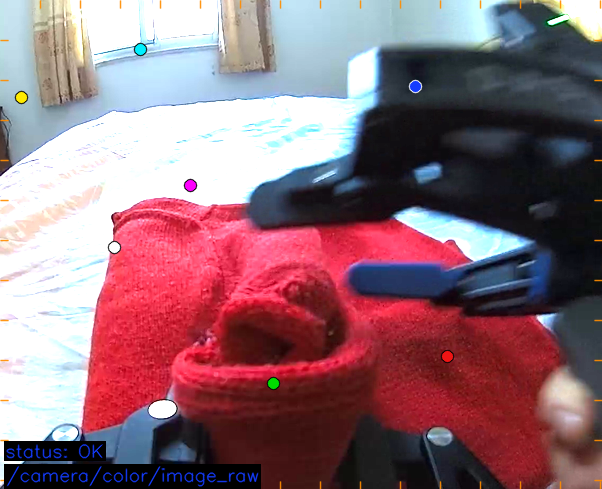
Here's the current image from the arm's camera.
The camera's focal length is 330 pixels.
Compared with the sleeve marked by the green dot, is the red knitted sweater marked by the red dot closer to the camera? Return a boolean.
false
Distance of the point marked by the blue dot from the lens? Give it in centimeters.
The depth is 5.7cm.
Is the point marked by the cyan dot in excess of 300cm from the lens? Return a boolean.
false
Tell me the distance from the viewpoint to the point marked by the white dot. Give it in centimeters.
Somewhere near 18.0cm.
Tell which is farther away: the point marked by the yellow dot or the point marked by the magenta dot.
The point marked by the yellow dot is more distant.
